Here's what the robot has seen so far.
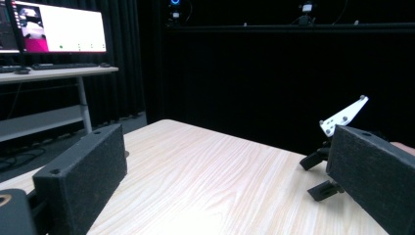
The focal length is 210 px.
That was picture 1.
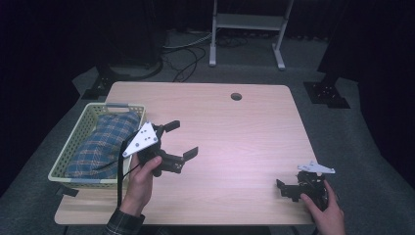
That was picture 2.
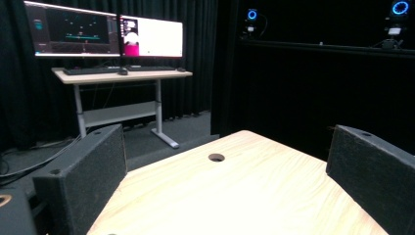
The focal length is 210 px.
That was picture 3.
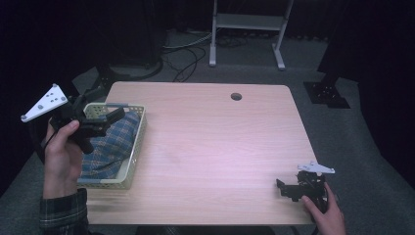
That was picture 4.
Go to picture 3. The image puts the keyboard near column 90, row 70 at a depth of 1.6 m.
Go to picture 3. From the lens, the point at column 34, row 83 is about 1.8 m away.
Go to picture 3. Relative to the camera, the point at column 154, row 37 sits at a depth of 2.0 m.
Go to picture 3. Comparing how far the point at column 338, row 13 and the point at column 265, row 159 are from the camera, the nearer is the point at column 265, row 159.
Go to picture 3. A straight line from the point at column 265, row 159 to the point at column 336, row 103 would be 0.9 m long.
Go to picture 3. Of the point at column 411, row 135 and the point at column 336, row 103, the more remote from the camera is the point at column 336, row 103.
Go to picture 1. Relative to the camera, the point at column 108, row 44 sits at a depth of 2.3 m.
